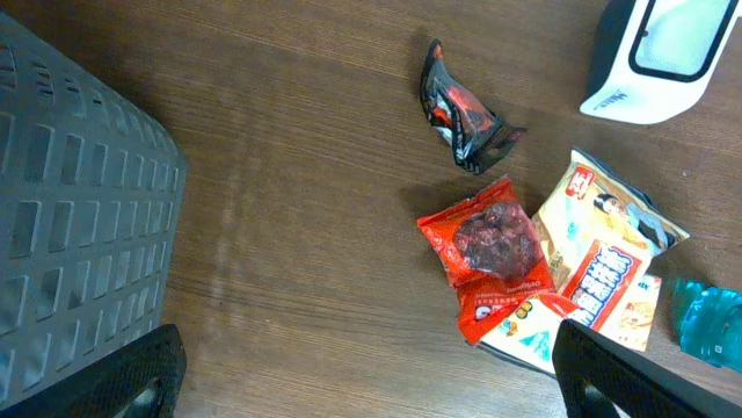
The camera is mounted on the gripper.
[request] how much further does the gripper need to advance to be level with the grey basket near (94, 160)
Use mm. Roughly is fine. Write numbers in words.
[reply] One hundred thirty-eight millimetres.
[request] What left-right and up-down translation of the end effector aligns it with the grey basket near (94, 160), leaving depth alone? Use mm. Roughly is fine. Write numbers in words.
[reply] Left one hundred sixty-two millimetres, up two millimetres.
